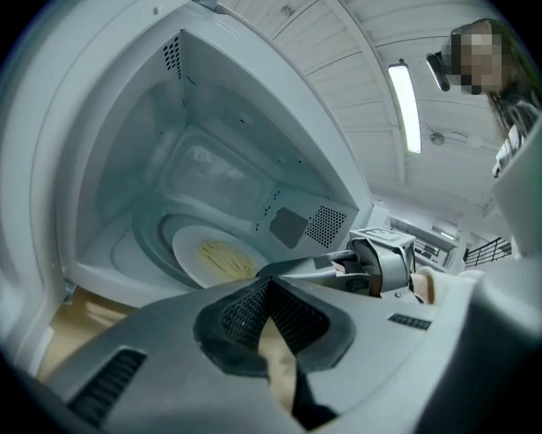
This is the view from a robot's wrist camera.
Depth estimate for the point at (x=336, y=106), please. Round it.
Answer: ~1.68m
Check which of the point at (x=242, y=290) and the point at (x=216, y=198) is farther from the camera.
Answer: The point at (x=216, y=198)
What depth would a depth sensor at the camera report for the point at (x=159, y=283)? Round it.
Answer: ~0.09m
Distance between the point at (x=216, y=198) and the point at (x=159, y=283) please
Round it.
Answer: ~0.27m
Measure the straight-line distance from the point at (x=336, y=106) to the point at (x=311, y=312). Round it.
Answer: ~2.70m
Checking: how far is the point at (x=242, y=290) from the point at (x=204, y=173)? Round it.
Answer: ~0.30m
